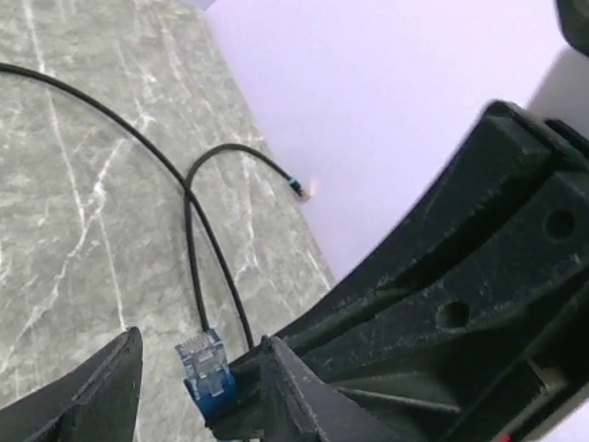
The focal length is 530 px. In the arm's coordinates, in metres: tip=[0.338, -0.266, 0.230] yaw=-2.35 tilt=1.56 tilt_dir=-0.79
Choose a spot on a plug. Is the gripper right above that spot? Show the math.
Plug: pixel (206, 372)
Spot straight below the gripper: (199, 345)
Gap right in the picture ≈ 0.005 m
Gap up in the picture ≈ -0.006 m
Picture right, in the arm's axes = (cos(yaw), sin(yaw)) = (cos(-2.35), sin(-2.35)) = (-0.703, -0.711)
Picture up, in the arm's axes = (-sin(yaw), cos(yaw)) = (0.711, -0.703)
Move = gap right · picture right + gap up · picture up = 0.005 · (-0.703, -0.711) + (-0.006) · (0.711, -0.703) = (-0.008, 0.001) m
New position = tip + move = (0.338, -0.266) + (-0.008, 0.001) = (0.330, -0.265) m
Length of the move = √((-0.008)² + 0.001²) = 0.008 m
Lined up (within 0.02 m)? 0.008 < 0.02, so yes
